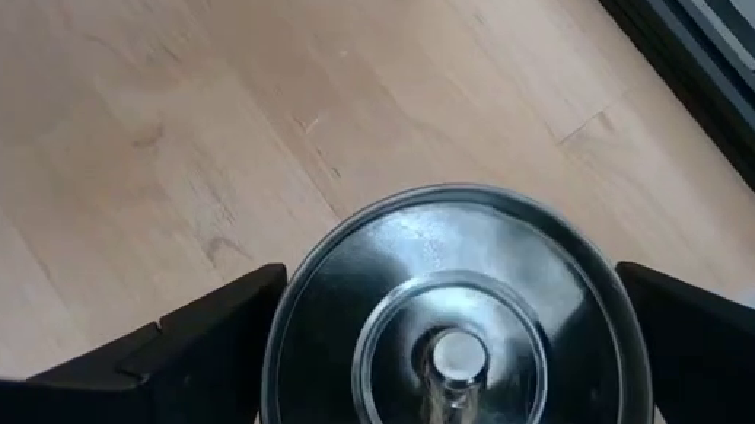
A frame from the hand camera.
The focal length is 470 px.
Point to a central post. 454,359
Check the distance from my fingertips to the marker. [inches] not in frame
